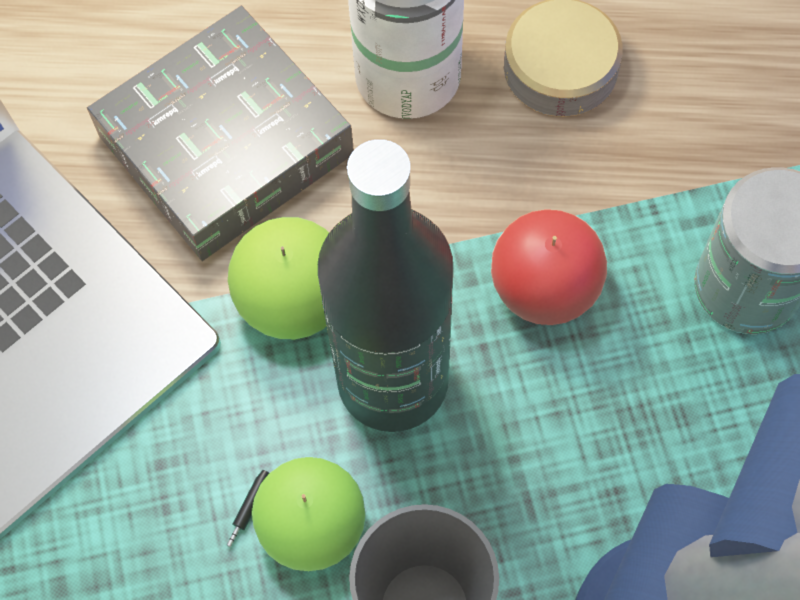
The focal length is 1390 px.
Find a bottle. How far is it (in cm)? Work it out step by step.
Position in the image: (387, 296)
Opposite edges: (320, 286), (452, 286)
Apparent span = 452 - 320 = 132 px
Physical span ≈ 7.3 cm
Depth = focal length × physical span / apparent span = 1390 × 7.3 / 132 = 76.9 cm
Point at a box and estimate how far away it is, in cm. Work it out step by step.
Position in the image: (222, 131)
Opposite edges: (141, 186), (302, 72)
Apparent span = √((302 - 141)² + (186 - 72)²) = 197 px
Physical span ≈ 14.0 cm
Depth = focal length × physical span / apparent span = 1390 × 14.0 / 197 = 98.8 cm
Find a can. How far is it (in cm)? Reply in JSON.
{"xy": [754, 254], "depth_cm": 85.3}
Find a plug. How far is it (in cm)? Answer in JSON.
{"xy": [247, 507], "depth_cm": 90.0}
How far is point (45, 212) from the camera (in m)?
0.983
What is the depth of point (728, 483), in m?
0.910
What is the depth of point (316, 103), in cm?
97.8
